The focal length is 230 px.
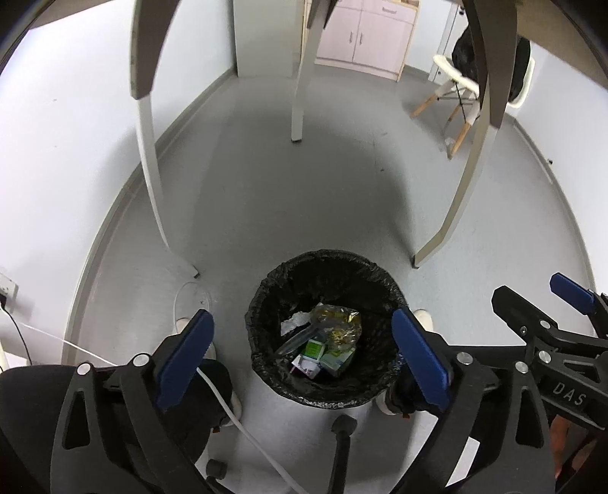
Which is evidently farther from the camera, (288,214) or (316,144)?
(316,144)

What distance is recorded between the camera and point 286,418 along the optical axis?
45.8 cm

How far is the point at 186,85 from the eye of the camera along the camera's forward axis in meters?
0.847

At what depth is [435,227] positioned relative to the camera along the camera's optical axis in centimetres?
73.8

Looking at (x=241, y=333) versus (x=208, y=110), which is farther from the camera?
(x=208, y=110)

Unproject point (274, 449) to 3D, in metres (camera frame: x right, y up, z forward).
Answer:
(-0.067, -0.493, 0.415)

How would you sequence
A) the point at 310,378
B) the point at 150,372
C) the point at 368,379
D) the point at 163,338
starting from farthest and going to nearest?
the point at 163,338, the point at 310,378, the point at 368,379, the point at 150,372

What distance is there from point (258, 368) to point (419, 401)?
1.029ft

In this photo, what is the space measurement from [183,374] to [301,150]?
904mm

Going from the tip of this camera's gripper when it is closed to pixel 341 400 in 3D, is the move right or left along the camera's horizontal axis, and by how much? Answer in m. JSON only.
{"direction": "right", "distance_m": 0.058}

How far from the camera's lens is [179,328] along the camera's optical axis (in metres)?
0.487

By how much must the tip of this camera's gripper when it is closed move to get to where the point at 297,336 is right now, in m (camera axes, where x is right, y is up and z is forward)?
(-0.008, -0.152, 0.345)

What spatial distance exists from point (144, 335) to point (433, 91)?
2.401m

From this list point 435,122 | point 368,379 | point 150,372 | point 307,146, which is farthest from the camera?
point 435,122

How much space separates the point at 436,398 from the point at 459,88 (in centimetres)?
146.9

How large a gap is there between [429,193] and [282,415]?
0.901m

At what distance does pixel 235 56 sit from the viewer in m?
1.168

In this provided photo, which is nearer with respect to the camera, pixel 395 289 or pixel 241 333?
pixel 395 289

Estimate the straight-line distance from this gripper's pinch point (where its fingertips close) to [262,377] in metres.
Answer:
0.225

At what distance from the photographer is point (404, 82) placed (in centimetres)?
140.4

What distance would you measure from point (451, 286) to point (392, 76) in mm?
1663

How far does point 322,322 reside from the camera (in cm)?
47.5

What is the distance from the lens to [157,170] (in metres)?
0.313

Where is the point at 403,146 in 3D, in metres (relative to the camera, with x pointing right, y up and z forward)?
(0.475, 0.480, 0.940)

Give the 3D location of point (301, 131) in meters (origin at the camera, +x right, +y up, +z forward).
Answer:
(-0.002, 0.469, 0.849)

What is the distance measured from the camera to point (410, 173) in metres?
0.853

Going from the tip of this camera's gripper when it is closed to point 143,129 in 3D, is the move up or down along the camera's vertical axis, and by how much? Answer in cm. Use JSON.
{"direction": "up", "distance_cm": 20.5}
